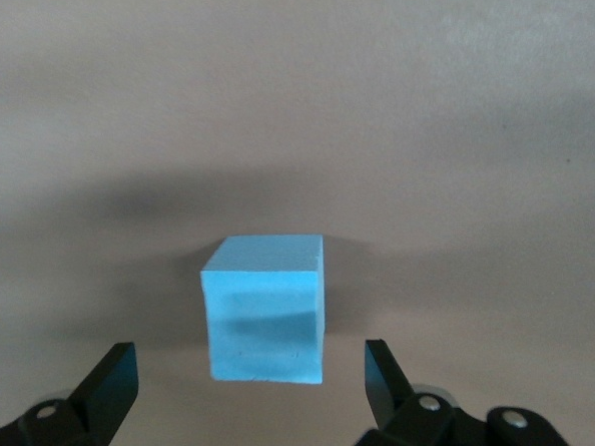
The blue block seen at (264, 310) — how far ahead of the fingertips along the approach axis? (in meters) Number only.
0.012
